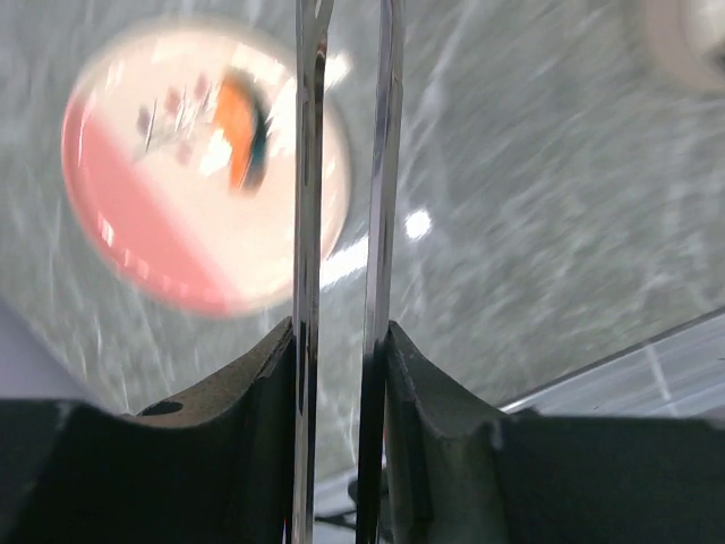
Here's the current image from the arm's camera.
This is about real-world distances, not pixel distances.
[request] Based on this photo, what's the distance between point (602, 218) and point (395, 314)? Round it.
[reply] Approx. 7 inches
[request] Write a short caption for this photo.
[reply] Gripper above a marbled grey surface
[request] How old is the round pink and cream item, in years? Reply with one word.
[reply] Unknown
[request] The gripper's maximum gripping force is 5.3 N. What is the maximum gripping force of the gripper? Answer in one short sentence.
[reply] The gripper's maximum gripping force is 5.3 N.
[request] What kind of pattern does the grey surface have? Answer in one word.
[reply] Marbled
